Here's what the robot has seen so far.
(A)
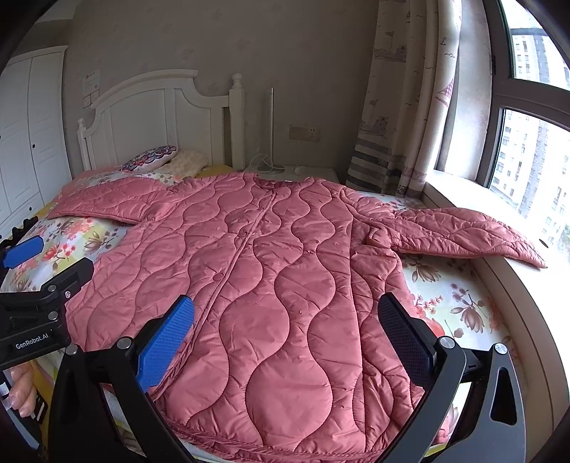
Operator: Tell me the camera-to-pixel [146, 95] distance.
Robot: 1017 mm.
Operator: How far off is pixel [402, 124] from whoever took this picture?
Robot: 640 mm.
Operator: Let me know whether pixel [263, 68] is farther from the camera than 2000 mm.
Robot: No.
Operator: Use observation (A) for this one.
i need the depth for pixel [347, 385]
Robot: 164 mm.
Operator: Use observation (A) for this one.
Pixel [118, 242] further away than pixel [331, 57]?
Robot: No.
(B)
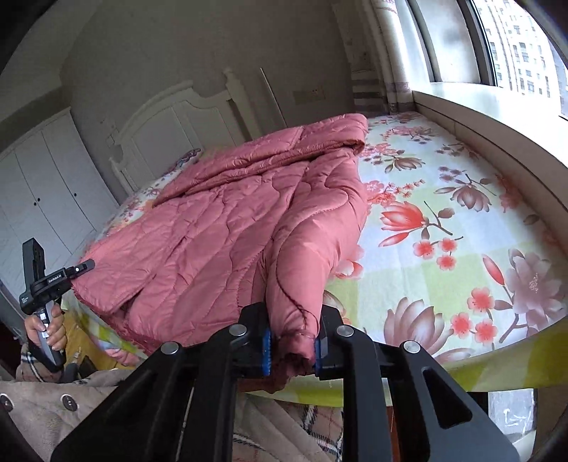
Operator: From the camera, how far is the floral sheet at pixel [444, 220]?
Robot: 173 mm.
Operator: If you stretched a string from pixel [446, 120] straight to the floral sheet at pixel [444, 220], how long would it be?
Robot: 300 mm.
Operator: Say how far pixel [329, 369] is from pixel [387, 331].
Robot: 83 mm.
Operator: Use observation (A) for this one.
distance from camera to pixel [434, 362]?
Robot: 55 mm.
